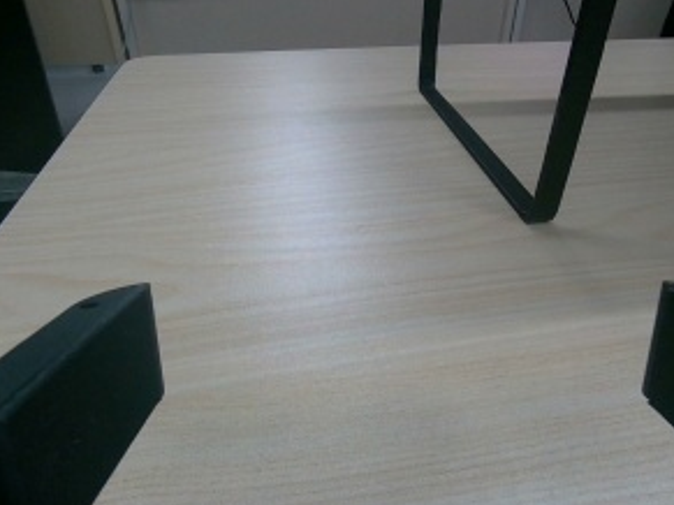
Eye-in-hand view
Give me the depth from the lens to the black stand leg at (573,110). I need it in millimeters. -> 206 millimeters.
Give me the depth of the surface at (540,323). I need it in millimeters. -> 193 millimeters.
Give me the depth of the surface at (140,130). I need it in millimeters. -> 351 millimeters.
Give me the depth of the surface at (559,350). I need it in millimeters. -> 181 millimeters.
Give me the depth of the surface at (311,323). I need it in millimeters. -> 196 millimeters.
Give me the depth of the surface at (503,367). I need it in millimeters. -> 176 millimeters.
